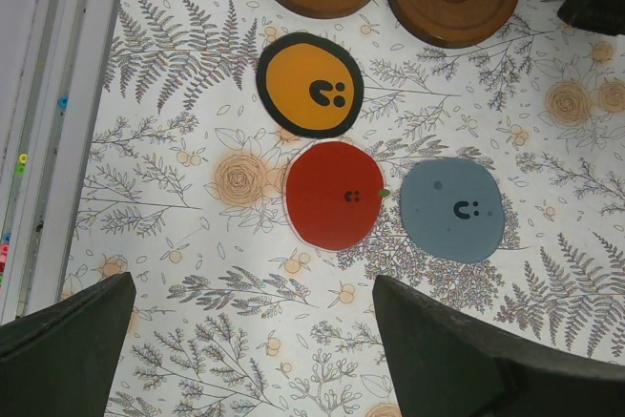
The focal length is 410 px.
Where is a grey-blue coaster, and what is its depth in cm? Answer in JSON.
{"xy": [450, 205], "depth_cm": 32.5}
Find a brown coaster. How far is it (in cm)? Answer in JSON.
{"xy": [447, 23], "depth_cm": 32.9}
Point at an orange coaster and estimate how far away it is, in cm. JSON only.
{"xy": [307, 72], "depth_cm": 32.8}
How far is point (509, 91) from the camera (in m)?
0.34
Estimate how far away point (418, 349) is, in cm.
10.9
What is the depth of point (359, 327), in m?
0.31
